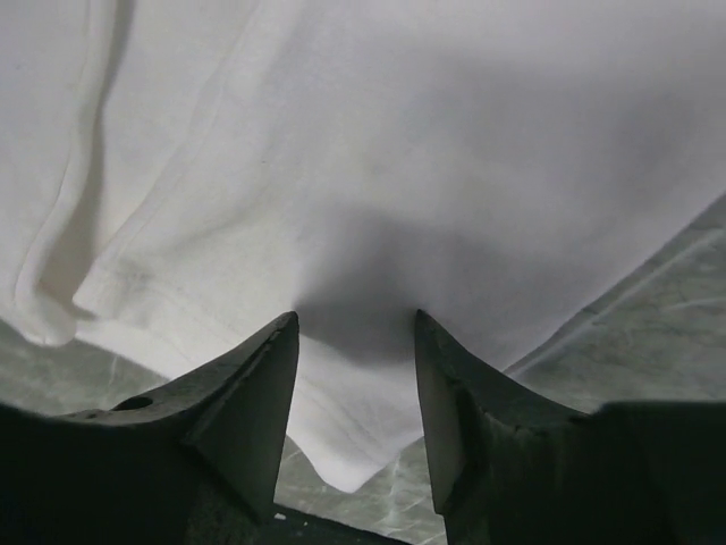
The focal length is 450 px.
**How close are the fingertips to the white cloth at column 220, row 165, distance-wise? No need to be exact.**
Roughly 0.07 m

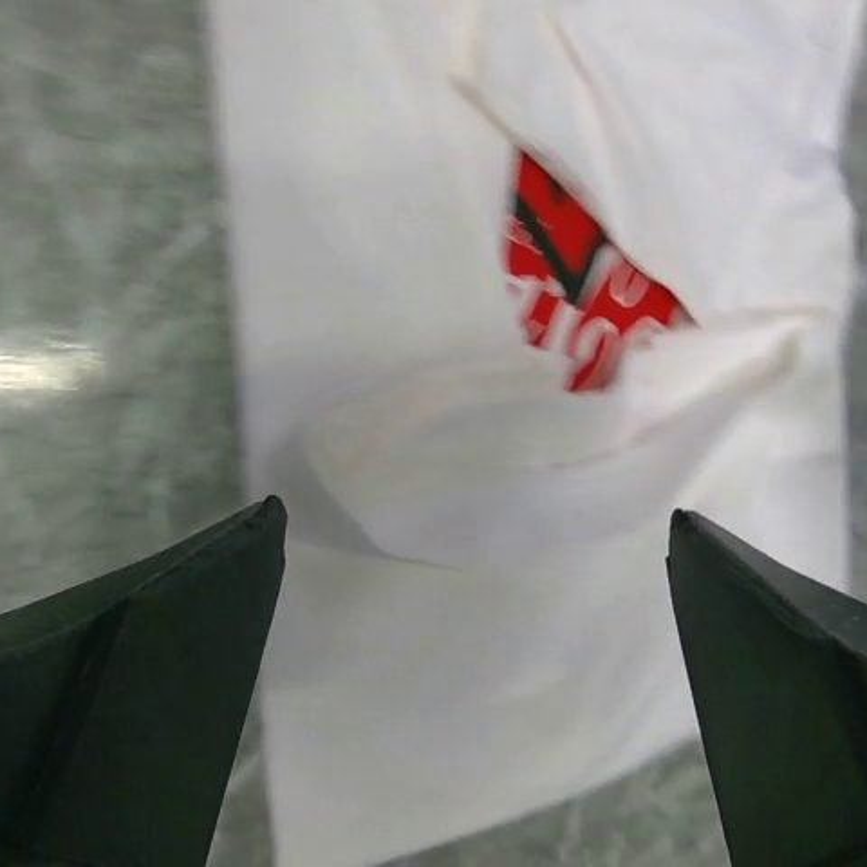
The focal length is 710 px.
**How close are the fingertips to the logo, distance-wise? No need to be exact.**
Roughly 0.16 m

